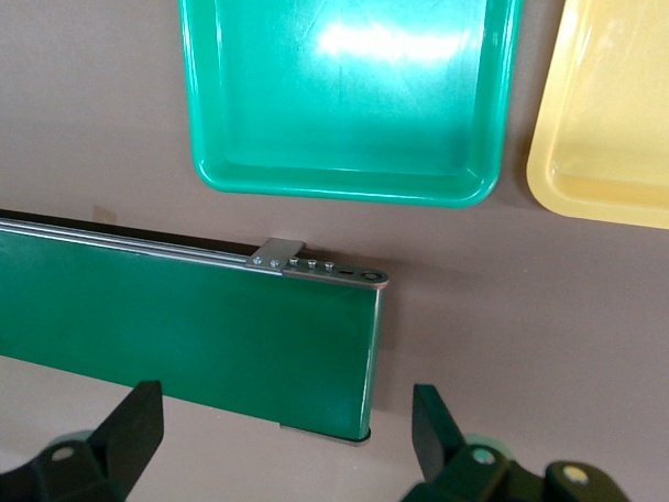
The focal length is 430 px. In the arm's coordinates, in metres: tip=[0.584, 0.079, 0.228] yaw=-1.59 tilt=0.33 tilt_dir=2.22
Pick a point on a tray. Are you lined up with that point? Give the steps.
Tray: at (357, 86)
Going straight down, the gripper lands at: (372, 227)
Offset right in the image: about -0.015 m
Offset up in the image: about 0.117 m
Image right, in the arm's axes = (cos(yaw), sin(yaw)) = (cos(-1.59), sin(-1.59)) = (-0.019, -1.000)
Image up, in the arm's axes = (-sin(yaw), cos(yaw)) = (1.000, -0.019)
Move = offset right * image right + offset up * image up = -0.015 * (-0.019, -1.000) + 0.117 * (1.000, -0.019) = (0.117, 0.013) m
Goal = tip + move = (0.584, 0.079) + (0.117, 0.013) = (0.701, 0.092) m
Length of the move = sqrt(0.117^2 + 0.013^2) = 0.118 m
Lined up (within 0.02 m)? 0.118 >= 0.02, so no
